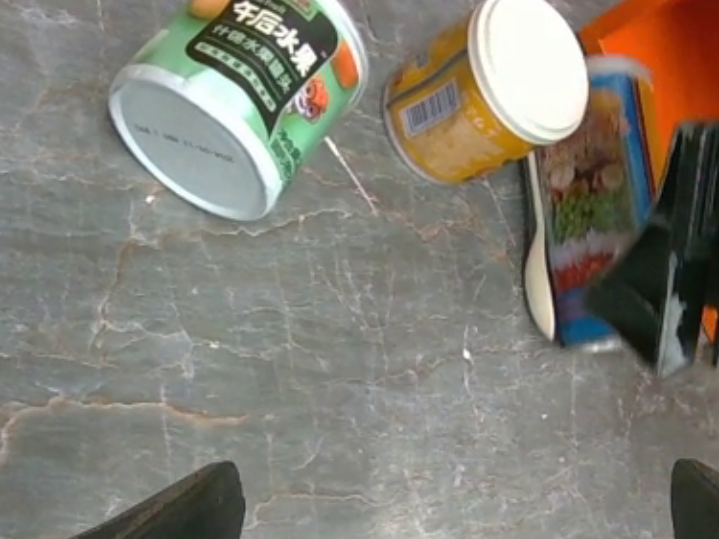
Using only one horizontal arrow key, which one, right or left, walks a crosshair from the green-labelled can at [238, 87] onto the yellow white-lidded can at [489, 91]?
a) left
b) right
b) right
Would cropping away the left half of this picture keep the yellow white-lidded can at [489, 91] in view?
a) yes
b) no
a) yes
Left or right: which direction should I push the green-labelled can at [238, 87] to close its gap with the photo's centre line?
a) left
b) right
b) right
